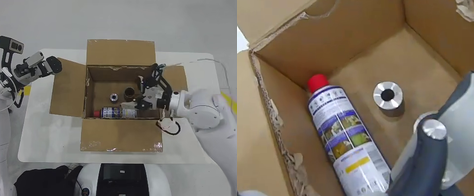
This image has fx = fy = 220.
Question: If I'm looking through this camera, how far away is point <381, 80>?
1: 37 cm
2: 21 cm
Answer: 1

Question: If I'm looking through this camera, how far away is the can at pixel <343, 139>?
1: 17 cm
2: 28 cm
Answer: 2

Question: If I'm looking through this camera, how far away is the cylinder at pixel <387, 99>?
1: 32 cm
2: 136 cm
3: 66 cm
4: 15 cm
Answer: 1

